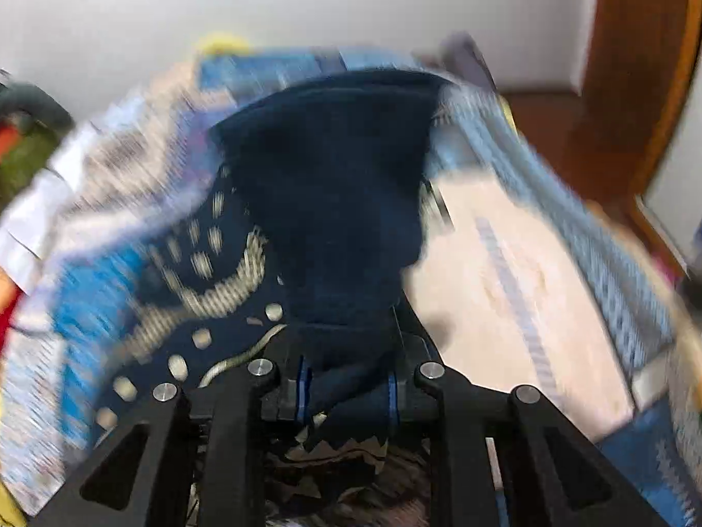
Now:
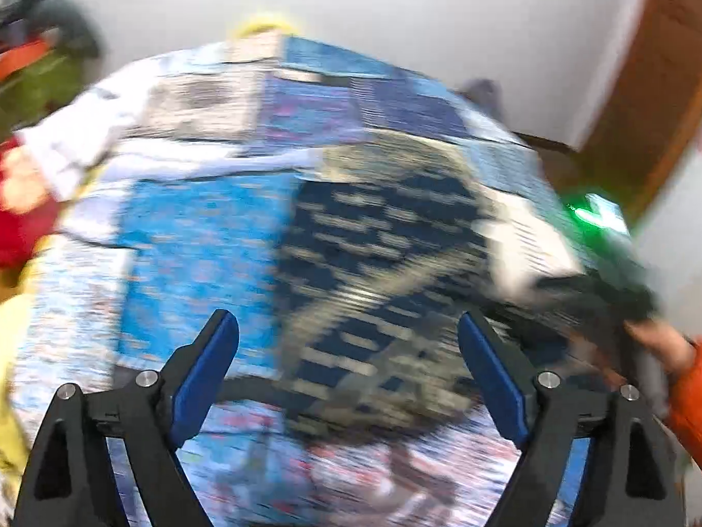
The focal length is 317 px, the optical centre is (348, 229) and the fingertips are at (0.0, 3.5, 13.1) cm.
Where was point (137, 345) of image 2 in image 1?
[78, 425]
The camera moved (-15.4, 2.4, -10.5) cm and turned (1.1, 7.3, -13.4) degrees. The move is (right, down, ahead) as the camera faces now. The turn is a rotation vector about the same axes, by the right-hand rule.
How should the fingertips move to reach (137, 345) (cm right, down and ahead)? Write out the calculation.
In image 1: (78, 425)
Lens distortion: too large to triangulate
Depth ≈ 25.8 cm
Right of the camera ≈ -21.8 cm
Down from the camera ≈ 12.0 cm
From the fingertips = (right, down, depth) - fingertips = (-21.8, 12.0, 25.8) - (0.0, 3.5, 13.1) = (-21.8, 8.5, 12.7) cm
Between the fingers? no
